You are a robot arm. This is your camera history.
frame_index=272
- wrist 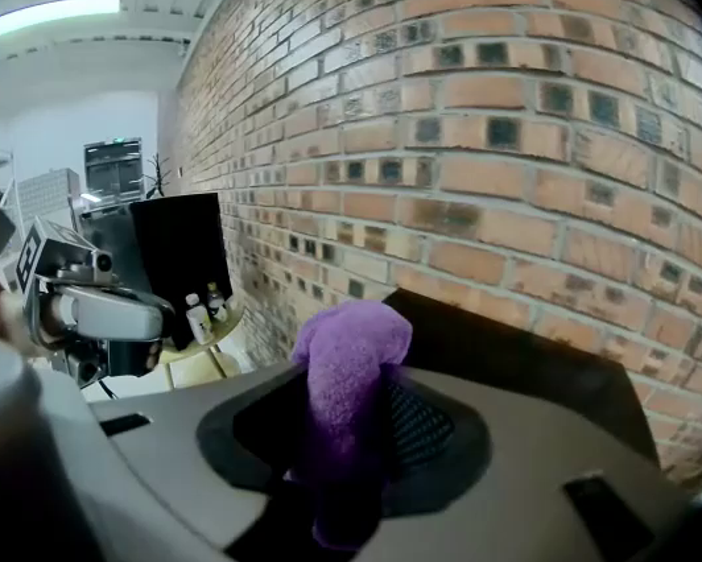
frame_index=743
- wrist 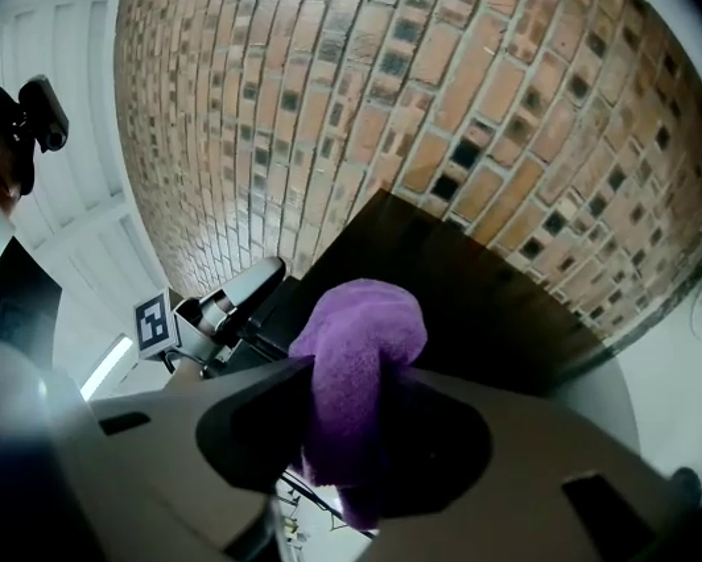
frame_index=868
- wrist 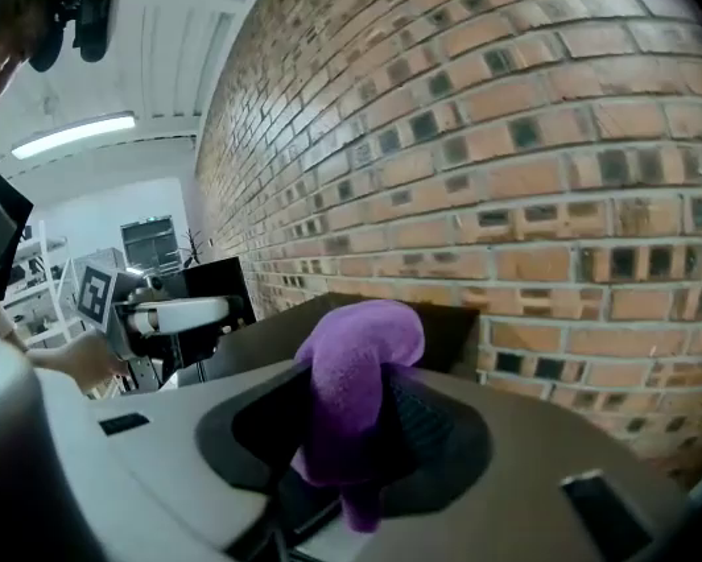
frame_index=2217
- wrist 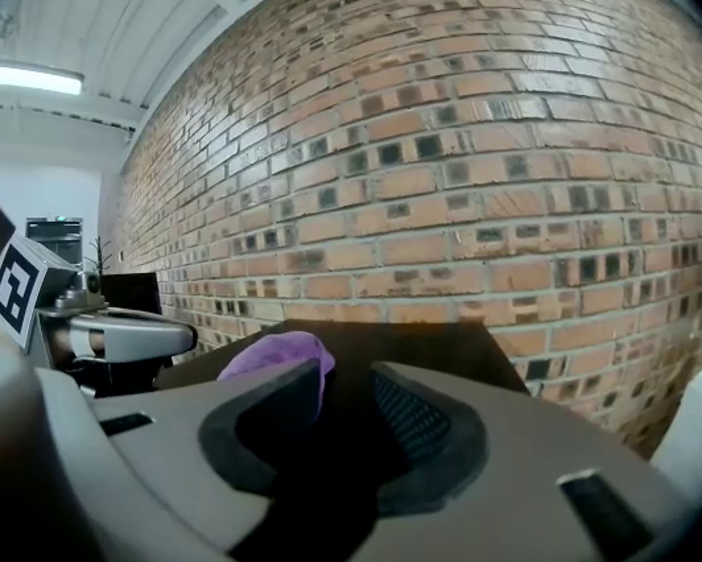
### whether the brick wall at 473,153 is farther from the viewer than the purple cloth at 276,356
Yes.

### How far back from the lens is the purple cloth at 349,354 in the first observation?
9.0 centimetres.

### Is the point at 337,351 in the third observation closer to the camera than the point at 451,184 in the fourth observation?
Yes.

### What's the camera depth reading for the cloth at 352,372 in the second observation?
9.1 centimetres.

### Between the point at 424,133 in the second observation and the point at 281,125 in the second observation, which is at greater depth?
The point at 281,125 in the second observation.

